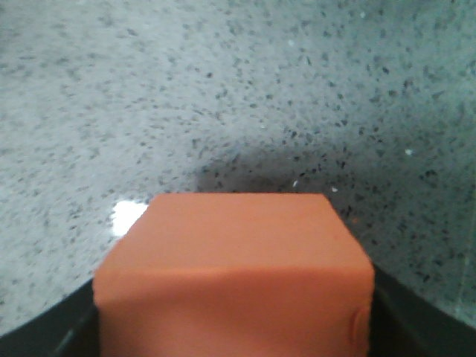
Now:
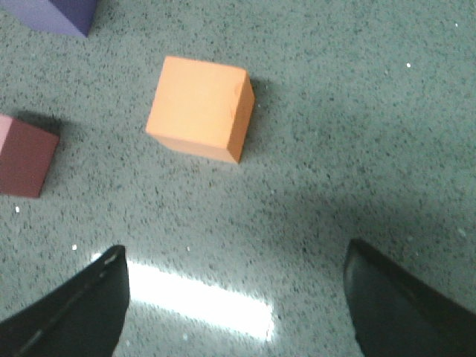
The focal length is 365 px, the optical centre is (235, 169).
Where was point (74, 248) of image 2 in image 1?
out of view
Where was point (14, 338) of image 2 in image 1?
on the gripper
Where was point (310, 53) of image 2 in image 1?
[439, 77]
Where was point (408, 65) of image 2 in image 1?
out of view
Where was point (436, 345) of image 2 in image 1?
on the gripper
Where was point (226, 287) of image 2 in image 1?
out of view
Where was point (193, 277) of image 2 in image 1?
out of view
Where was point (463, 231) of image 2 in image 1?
out of view
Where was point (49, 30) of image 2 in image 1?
out of view
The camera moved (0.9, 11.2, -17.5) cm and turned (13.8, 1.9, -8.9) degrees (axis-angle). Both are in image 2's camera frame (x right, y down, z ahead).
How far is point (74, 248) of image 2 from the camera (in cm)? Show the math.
Same point in image 1: out of view, so can't triangulate
Depth by eye ≈ 31.4 cm
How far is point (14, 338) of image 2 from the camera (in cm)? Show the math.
Same point in image 1: it moves with the camera, so can't triangulate
Depth by eye ≈ 6.8 cm
